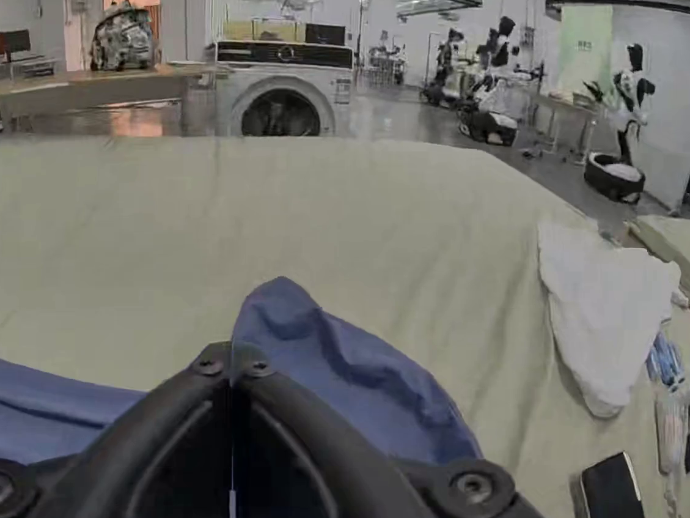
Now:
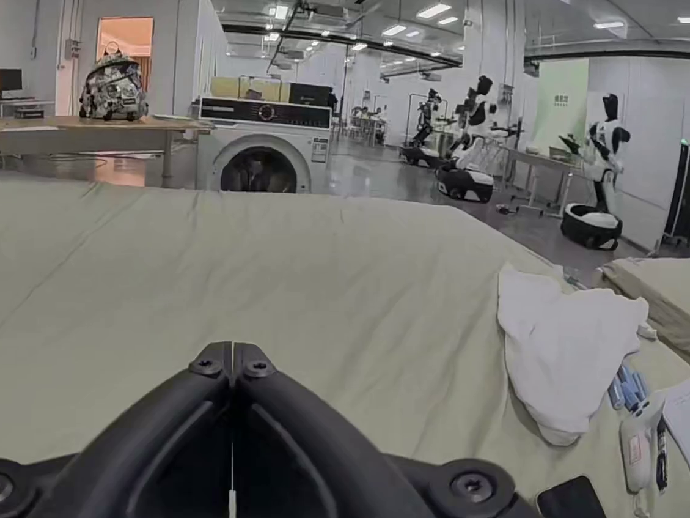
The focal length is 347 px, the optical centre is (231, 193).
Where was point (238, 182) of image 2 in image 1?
[259, 125]
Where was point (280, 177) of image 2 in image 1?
[302, 119]
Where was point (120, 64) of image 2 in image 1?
[129, 12]
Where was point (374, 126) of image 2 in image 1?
[393, 66]
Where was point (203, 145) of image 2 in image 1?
[221, 89]
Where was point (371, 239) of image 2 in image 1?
[406, 185]
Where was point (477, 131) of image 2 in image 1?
[500, 72]
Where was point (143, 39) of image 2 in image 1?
out of view
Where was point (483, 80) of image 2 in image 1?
[505, 21]
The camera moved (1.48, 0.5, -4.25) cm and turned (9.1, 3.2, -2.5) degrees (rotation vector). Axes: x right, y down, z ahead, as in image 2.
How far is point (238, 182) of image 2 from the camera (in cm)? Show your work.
Match in image 1: (259, 125)
Lens distortion: small
With the camera's turn undone = (259, 125) rotated by (-9.1, -3.2, 2.5) degrees = (241, 182)
Disparity in x = 241 - 238 = 3 px, too small to triangulate
Depth ≈ 161.2 cm
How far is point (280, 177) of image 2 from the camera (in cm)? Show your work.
Match in image 1: (302, 119)
Lens distortion: small
With the camera's turn undone = (302, 119) rotated by (-9.1, -3.2, 2.5) degrees = (283, 178)
Disparity in x = 283 - 280 = 3 px, too small to triangulate
Depth ≈ 159.6 cm
